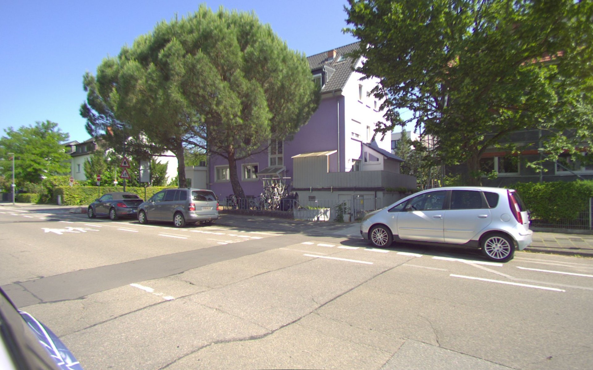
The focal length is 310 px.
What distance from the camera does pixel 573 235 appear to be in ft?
29.2

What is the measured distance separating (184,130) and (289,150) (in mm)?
9317

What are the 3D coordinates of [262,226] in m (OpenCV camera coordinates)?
(-1.28, 1.81, 13.61)

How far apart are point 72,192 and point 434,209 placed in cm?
3650

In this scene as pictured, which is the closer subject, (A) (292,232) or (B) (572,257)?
(B) (572,257)

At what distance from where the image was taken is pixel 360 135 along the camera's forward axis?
73.8 feet

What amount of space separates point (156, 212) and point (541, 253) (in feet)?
43.3

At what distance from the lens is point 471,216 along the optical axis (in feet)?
21.7

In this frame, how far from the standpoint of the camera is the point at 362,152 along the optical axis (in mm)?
22509

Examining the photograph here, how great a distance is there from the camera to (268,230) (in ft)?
40.2

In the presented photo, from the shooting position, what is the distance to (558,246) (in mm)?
7669

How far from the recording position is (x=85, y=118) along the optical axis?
22.1 m

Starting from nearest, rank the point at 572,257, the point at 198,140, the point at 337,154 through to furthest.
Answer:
1. the point at 572,257
2. the point at 198,140
3. the point at 337,154

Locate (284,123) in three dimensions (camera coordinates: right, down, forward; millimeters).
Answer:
(-408, -3220, 16866)

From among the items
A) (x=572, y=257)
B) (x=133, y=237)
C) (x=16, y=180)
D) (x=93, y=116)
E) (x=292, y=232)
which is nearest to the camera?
(x=572, y=257)

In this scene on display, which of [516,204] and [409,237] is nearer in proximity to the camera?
[516,204]

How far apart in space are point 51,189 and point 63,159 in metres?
10.0

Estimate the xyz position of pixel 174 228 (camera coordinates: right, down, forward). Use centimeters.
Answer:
(-505, 184, 1319)

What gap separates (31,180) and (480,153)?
5104 centimetres

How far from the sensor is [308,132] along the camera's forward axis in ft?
72.0

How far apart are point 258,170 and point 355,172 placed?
1115 centimetres

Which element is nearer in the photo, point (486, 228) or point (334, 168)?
point (486, 228)

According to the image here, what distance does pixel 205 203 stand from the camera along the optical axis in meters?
12.9
